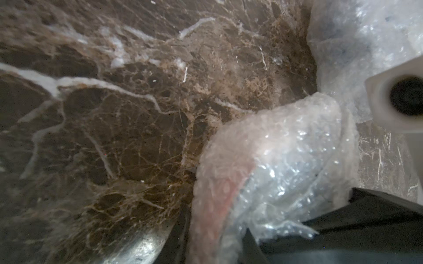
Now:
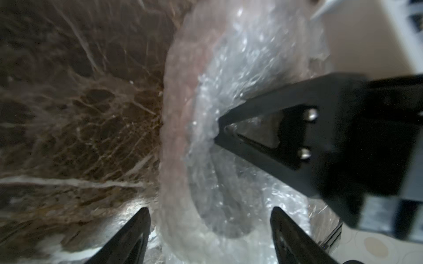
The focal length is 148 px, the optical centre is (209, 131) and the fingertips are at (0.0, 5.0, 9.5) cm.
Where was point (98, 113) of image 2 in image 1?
[108, 217]
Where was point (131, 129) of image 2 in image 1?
[138, 228]
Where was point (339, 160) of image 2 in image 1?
out of view
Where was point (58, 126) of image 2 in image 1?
[70, 236]
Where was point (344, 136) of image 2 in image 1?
out of view
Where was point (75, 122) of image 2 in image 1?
[86, 230]
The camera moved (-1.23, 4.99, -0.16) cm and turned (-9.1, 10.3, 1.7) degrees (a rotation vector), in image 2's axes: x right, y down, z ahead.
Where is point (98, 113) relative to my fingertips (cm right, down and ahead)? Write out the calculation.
Same point in image 1: (108, 217)
Lens distortion: small
Corrected for the turn = (108, 217) rotated by (9.1, -10.3, -1.7) degrees = (77, 201)
Shift in y = 201 - 113 = 88 px
Pixels from centre = 201 - 131 = 70 px
Depth = (focal length · move down - pixels from centre · move ahead) / shift = (148 · 4.99 - 70 · (-0.16)) / 88 = (738.52 - (-11.2)) / 88 = 749.72 / 88 = 8.5 cm
Right of the camera = (x - centre x) · depth / focal length = (98 - 209) · 8.5 / 148 = -6.4 cm
Down from the camera = (y - centre y) · depth / focal length = (113 - 131) · 8.5 / 148 = -1.0 cm
Offset = (right, down, depth) - fingertips = (-6.4, -1.0, 8.5) - (0.0, 5.0, 9.5) = (-6.4, -6.0, -1.0) cm
Is that point where the fingertips would close? no
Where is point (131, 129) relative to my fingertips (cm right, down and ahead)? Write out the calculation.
Same point in image 1: (138, 228)
Lens distortion: small
Corrected for the turn = (138, 228) rotated by (9.1, -10.3, -1.7) degrees = (113, 208)
Shift in y = 208 - 129 = 79 px
Pixels from centre = 208 - 131 = 77 px
Depth = (focal length · move down - pixels from centre · move ahead) / shift = (148 · 4.99 - 77 · (-0.16)) / 79 = (738.52 - (-12.32)) / 79 = 750.84 / 79 = 9.5 cm
Right of the camera = (x - centre x) · depth / focal length = (131 - 209) · 9.5 / 148 = -5.0 cm
Down from the camera = (y - centre y) · depth / focal length = (129 - 131) · 9.5 / 148 = -0.1 cm
Offset = (right, down, depth) - fingertips = (-5.0, -0.1, 9.5) - (0.0, 5.0, 9.5) = (-5.0, -5.1, 0.0) cm
Is that point where the fingertips would close? no
